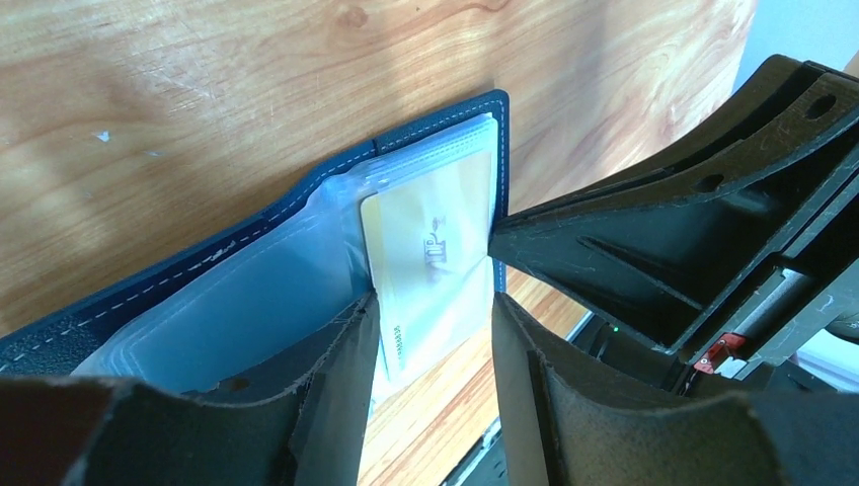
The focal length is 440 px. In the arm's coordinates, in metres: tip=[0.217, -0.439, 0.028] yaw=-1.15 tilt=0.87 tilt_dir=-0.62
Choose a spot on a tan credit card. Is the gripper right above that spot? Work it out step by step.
Tan credit card: at (424, 218)
Going straight down, the gripper lands at: (408, 283)
Gap right in the picture ≈ 0.007 m
Gap up in the picture ≈ 0.024 m
Picture right, in the arm's axes = (cos(yaw), sin(yaw)) = (cos(-1.15), sin(-1.15)) = (0.408, -0.913)
Picture up, in the arm's axes = (-sin(yaw), cos(yaw)) = (0.913, 0.408)
Move = gap right × picture right + gap up × picture up = 0.007 × (0.408, -0.913) + 0.024 × (0.913, 0.408) = (0.025, 0.003) m
Target = tip + move = (0.217, -0.439) + (0.025, 0.003) = (0.242, -0.436) m
Distance to move = √(0.025² + 0.003²) = 0.025 m
Lined up (within 0.02 m)? 0.025 ≥ 0.02, so no
